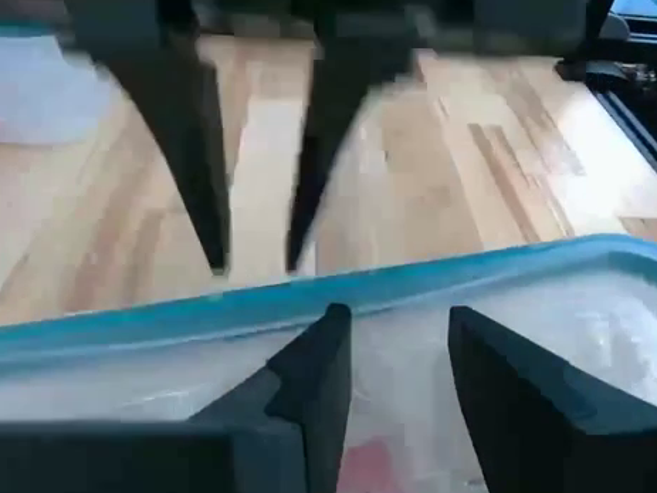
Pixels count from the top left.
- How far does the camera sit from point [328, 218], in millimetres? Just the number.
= 188
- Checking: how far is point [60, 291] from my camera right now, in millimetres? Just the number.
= 160
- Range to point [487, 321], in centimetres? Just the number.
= 9.3
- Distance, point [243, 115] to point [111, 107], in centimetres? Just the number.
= 6.1
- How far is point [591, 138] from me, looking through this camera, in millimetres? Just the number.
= 233
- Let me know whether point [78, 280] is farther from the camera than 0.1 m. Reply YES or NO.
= YES
